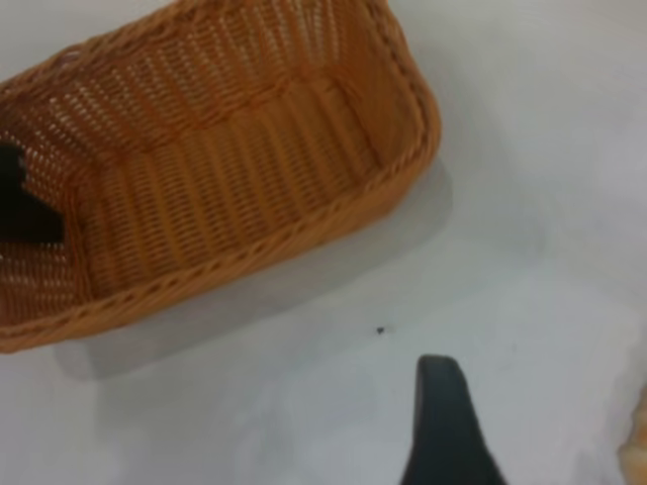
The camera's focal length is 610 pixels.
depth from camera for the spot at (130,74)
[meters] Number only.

0.405

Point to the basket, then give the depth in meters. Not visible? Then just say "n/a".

(233,152), 0.439m

